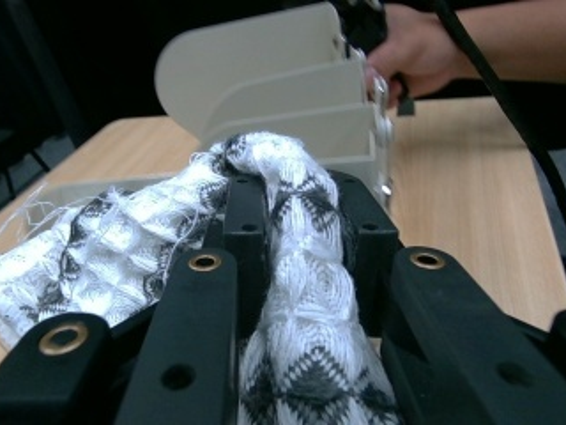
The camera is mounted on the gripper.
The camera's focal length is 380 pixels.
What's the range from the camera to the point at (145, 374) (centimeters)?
5.1cm
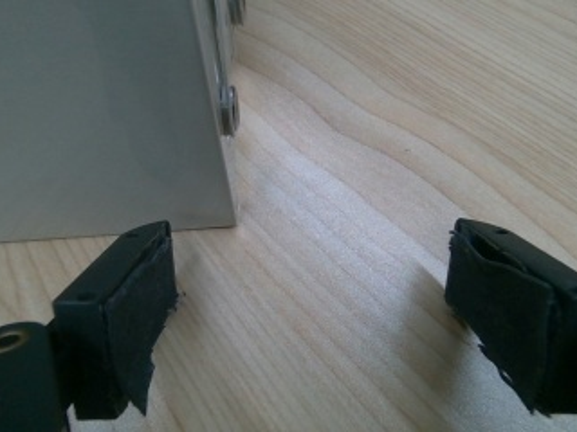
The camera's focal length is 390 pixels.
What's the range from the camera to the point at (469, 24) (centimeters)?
16.4cm
